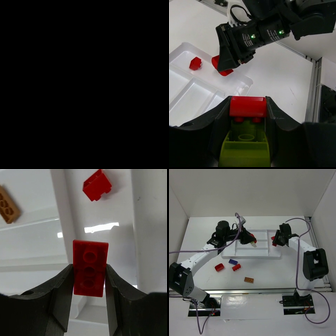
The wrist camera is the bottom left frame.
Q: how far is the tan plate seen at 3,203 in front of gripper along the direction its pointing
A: Approximately 14.2 centimetres.
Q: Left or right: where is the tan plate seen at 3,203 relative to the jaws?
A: Left.
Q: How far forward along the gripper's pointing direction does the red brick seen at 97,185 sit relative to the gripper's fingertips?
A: Approximately 8.6 centimetres.
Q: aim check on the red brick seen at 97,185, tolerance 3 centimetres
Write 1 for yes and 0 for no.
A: 0
